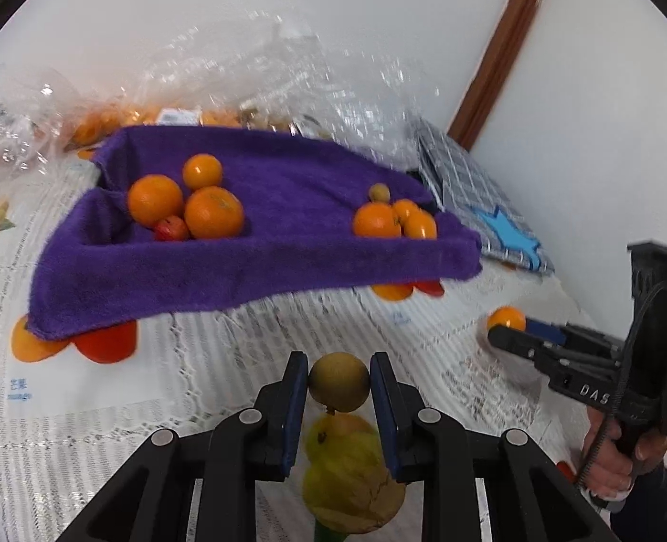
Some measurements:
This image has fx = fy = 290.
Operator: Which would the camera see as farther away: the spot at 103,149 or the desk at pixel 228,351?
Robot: The spot at 103,149
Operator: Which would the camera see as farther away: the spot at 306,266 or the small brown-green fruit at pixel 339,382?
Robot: The spot at 306,266
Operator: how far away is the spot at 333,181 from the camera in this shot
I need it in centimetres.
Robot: 33.7 cm
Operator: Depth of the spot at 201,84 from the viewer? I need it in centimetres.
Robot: 31.5 cm
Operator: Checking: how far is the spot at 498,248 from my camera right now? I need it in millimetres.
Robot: 339 mm
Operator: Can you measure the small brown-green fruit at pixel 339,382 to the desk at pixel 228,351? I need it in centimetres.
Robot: 6.6 cm
